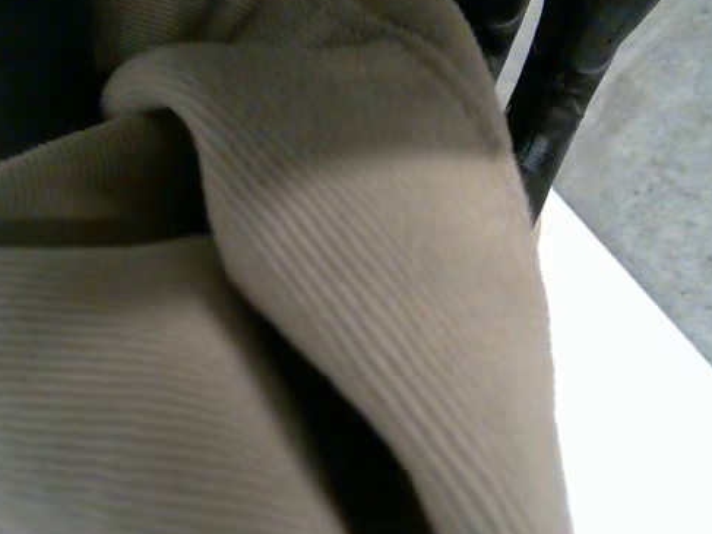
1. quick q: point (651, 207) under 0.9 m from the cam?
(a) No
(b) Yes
(b) Yes
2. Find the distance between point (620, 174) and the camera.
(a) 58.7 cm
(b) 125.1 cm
(a) 58.7 cm
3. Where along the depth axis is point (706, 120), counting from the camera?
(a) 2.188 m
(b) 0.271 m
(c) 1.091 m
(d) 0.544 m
(d) 0.544 m
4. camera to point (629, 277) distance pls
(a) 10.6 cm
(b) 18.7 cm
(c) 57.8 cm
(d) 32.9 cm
(c) 57.8 cm
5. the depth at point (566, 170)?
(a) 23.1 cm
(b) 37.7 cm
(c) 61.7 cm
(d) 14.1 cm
(c) 61.7 cm
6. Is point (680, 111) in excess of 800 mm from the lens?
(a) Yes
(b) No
(b) No
